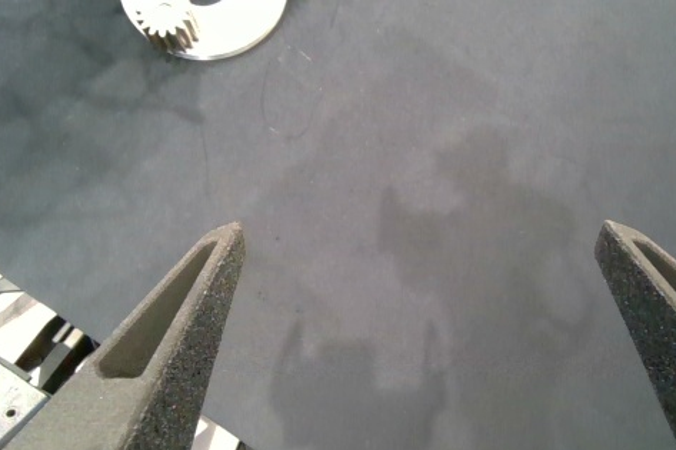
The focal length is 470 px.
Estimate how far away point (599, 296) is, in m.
0.375
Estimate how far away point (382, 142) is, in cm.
38.2
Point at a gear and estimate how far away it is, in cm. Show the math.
Location: (160, 30)
Edge pixels: (140, 25), (196, 25)
Apparent span = 196 - 140 = 56 px
Actual span ≈ 4.4 cm
Depth = focal length × actual span / apparent span = 470 × 4.4 / 56 = 36.9 cm
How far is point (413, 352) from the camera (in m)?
0.360
